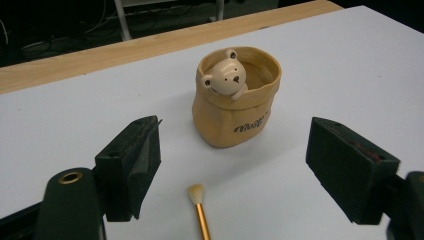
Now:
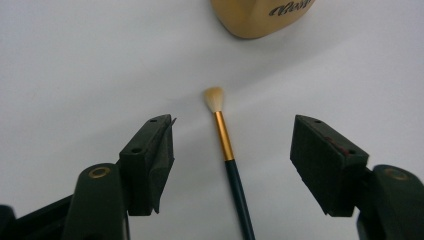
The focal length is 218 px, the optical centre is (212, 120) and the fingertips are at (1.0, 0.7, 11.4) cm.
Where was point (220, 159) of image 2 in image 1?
out of view
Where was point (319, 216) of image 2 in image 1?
out of view
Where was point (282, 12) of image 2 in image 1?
[242, 130]
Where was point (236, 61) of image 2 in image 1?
[213, 164]
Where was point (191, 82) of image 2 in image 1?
[177, 181]
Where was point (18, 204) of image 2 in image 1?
out of view
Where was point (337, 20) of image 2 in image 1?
[286, 134]
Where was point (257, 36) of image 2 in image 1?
[228, 146]
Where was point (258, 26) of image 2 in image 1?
[227, 139]
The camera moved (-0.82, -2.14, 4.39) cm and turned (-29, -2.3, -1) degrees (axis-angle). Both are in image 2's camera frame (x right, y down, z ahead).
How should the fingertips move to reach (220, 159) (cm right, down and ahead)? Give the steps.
Match in image 1: out of view, so can't triangulate
Estimated depth ≈ 15.5 cm
Right of the camera = (x - centre x) × depth / focal length = (220 - 212) × 15.5 / 218 = 0.6 cm
Down from the camera = (y - centre y) × depth / focal length = (159 - 120) × 15.5 / 218 = 2.8 cm
Offset = (right, down, depth) - fingertips = (0.6, 2.8, 15.5) - (1.0, 0.7, 11.4) = (-0.4, 2.1, 4.1) cm
If I closed now, would that point be between the fingertips? no
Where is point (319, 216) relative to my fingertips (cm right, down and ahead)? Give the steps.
Match in image 1: out of view, so can't triangulate
Estimated depth ≈ 14.9 cm
Right of the camera ≈ 7.4 cm
Down from the camera ≈ 6.7 cm
Offset = (right, down, depth) - fingertips = (7.4, 6.7, 14.9) - (1.0, 0.7, 11.4) = (6.4, 6.0, 3.5) cm
If I closed now, would that point be between the fingertips? no
